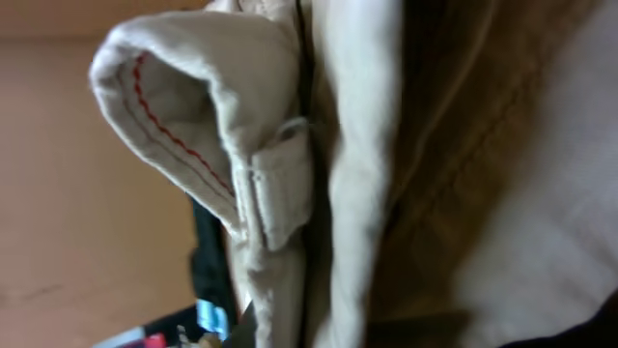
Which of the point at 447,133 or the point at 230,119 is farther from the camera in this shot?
the point at 447,133

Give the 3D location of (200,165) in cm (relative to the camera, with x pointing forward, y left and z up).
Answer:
(8.7, 2.9, 0.2)

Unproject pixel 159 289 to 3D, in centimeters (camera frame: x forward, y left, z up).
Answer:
(68.5, 32.2, -25.7)

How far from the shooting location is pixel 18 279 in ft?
1.88

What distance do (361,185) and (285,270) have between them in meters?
0.03

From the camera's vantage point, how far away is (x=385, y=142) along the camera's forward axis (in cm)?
6.3

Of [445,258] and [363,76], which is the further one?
[445,258]

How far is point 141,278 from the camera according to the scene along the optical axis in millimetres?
667

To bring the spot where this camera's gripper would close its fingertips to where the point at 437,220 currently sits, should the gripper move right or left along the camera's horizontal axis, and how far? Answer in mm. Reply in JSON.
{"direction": "right", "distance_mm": 42}

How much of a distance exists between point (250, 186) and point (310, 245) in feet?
0.10

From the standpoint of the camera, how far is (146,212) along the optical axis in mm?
656

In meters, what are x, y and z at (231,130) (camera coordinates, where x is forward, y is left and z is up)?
(0.070, 0.017, 0.010)

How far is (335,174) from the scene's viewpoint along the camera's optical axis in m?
0.07

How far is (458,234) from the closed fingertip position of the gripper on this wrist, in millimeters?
49

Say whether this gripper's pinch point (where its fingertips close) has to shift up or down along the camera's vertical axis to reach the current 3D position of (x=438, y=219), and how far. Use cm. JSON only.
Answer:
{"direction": "up", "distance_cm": 2.0}

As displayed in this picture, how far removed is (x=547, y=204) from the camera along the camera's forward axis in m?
0.08

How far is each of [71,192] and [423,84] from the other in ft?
2.30

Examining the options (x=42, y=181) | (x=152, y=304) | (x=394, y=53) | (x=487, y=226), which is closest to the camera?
(x=394, y=53)

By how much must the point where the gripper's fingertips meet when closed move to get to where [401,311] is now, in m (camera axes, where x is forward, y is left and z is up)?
(0.012, -0.033, -0.013)

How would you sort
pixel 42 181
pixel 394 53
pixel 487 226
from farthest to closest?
pixel 42 181 → pixel 487 226 → pixel 394 53

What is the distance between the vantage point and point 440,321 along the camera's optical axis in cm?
10.5

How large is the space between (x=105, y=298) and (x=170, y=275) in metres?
0.13

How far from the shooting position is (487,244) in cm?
9.1

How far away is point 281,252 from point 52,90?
0.68m

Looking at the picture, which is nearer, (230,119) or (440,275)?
(230,119)

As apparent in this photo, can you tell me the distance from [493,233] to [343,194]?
0.166 feet

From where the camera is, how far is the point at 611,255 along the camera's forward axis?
0.232 ft
